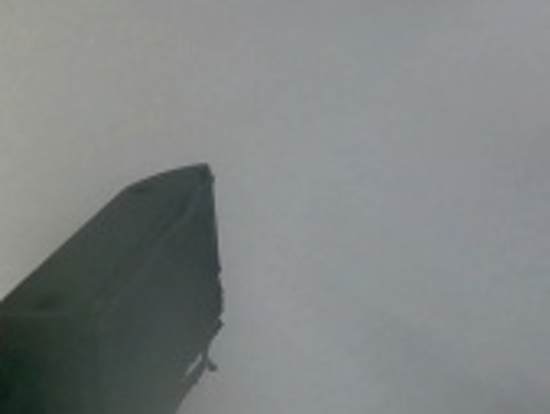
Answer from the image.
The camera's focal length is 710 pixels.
**Estimate depth: the spot at [509, 57]. Tell me briefly.**
0.197 meters or so.

**I'd like the distance from the camera to the spot at [229, 24]. Tell me briefly.**
0.229 meters.

**Depth reading at the spot at [483, 259]? Tell me briefly.**
Looks like 0.159 meters.

**Which sits in front relative to the camera, the spot at [317, 11] or the spot at [21, 246]? Tell me briefly.**
the spot at [21, 246]

